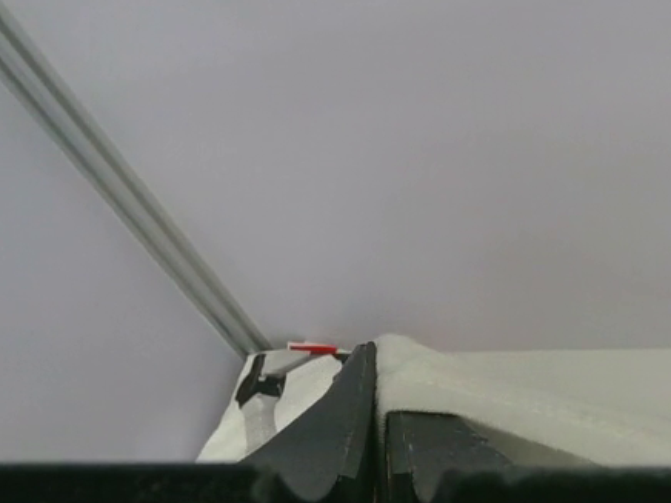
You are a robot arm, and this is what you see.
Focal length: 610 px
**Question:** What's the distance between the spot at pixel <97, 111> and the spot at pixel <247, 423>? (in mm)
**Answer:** approx. 369 millimetres

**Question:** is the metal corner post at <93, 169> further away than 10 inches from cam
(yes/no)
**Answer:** yes

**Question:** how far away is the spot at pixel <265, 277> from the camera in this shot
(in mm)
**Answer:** approx. 698 millimetres

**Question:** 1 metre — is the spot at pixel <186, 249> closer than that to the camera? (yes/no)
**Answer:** yes

